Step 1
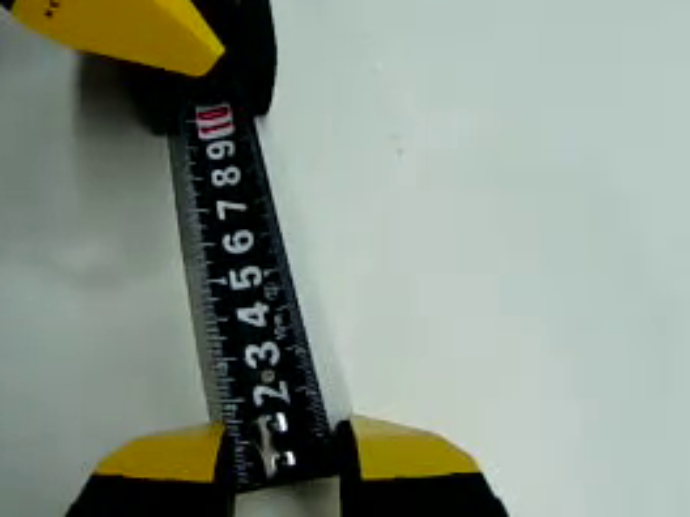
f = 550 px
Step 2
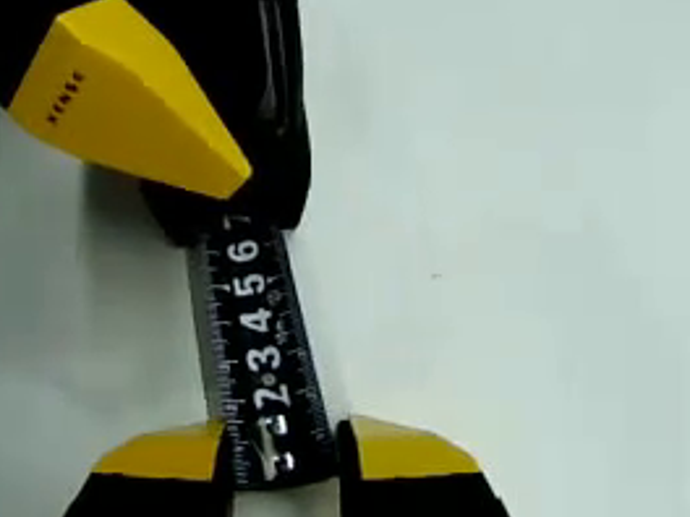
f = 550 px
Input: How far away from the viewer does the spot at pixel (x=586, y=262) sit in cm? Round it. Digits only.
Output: 16
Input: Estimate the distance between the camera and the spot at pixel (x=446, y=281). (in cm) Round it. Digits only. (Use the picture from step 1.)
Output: 15
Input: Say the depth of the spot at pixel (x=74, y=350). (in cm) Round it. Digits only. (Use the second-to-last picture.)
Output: 14
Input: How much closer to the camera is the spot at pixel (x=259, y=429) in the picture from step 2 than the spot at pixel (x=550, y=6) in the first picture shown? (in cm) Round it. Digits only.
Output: 8
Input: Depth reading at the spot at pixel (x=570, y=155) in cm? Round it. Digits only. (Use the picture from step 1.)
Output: 17
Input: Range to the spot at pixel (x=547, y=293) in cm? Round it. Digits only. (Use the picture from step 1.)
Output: 15
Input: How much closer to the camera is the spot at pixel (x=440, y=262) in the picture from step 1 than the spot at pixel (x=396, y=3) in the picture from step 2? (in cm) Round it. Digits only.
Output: 6
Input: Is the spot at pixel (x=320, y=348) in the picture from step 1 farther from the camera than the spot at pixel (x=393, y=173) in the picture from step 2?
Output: no
